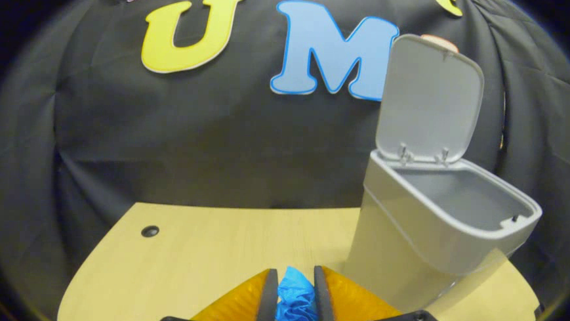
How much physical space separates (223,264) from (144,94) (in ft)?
1.85

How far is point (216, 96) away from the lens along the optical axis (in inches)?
20.07

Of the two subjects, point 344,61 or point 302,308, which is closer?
point 302,308

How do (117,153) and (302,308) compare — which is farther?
(117,153)

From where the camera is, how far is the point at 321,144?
57.6 centimetres

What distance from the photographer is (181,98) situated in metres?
0.50

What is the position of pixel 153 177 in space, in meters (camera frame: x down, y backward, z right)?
(0.052, -0.580, -0.422)

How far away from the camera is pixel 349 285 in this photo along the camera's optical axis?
0.10 m

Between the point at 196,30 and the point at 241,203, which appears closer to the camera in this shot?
the point at 196,30

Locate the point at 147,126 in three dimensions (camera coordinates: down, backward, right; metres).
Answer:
(-0.123, -0.516, -0.400)

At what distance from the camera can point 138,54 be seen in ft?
1.42

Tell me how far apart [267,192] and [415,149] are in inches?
17.35

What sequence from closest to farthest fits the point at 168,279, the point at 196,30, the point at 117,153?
the point at 168,279 → the point at 196,30 → the point at 117,153

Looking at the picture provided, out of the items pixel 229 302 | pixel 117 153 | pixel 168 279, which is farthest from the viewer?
pixel 117 153

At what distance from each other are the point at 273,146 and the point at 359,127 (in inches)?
9.83

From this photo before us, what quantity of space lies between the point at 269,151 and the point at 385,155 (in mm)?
340

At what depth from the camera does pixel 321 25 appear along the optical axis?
0.45 meters

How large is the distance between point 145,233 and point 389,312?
2.133 ft

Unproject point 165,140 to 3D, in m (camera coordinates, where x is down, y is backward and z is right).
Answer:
(-0.072, -0.539, -0.345)

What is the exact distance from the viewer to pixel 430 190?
1.078 ft

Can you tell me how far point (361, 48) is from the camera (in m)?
0.48

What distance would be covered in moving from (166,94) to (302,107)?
37.9 centimetres

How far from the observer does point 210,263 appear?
414mm
